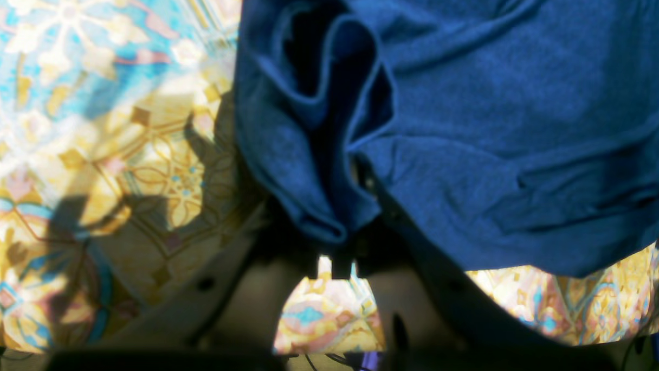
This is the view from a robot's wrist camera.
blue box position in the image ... Blue box not visible.
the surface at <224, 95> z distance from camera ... 16 cm.
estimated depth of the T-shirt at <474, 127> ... 21 cm.
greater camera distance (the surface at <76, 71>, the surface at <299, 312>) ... The surface at <299, 312>.
